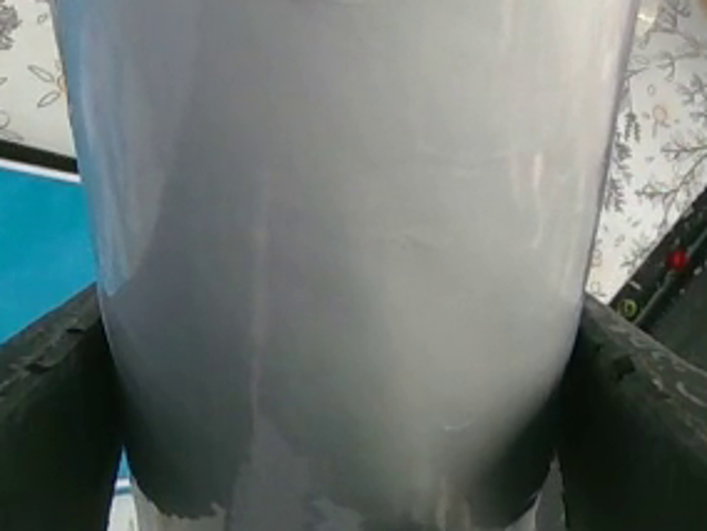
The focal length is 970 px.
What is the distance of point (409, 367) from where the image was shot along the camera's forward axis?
9.7cm

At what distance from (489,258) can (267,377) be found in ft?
0.082

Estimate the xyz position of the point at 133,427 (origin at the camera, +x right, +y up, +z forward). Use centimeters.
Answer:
(-2.7, -2.0, 12.1)

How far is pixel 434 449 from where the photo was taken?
10.5 centimetres

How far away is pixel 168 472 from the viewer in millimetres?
116

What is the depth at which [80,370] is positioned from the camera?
116 millimetres

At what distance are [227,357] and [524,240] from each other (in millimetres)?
32

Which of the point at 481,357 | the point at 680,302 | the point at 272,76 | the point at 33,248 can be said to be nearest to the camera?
the point at 272,76

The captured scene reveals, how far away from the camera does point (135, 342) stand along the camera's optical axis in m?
0.108

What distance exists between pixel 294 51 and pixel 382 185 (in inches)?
0.58

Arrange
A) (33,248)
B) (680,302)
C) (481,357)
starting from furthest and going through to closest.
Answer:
1. (680,302)
2. (33,248)
3. (481,357)

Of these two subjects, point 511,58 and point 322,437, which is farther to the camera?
point 322,437

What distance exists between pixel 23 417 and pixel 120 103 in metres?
0.033

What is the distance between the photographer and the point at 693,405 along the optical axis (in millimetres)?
97

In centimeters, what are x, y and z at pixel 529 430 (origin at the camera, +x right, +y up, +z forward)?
(2.0, -1.9, 11.4)

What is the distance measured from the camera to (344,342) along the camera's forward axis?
3.72 inches

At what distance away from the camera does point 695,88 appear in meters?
0.526

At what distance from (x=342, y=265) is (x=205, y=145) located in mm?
17

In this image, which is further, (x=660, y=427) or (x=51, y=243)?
(x=51, y=243)

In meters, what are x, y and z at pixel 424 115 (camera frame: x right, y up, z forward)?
(0.006, 0.013, 0.081)

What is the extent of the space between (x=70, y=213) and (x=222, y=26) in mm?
288

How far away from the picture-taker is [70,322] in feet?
0.401

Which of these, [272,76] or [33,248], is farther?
[33,248]
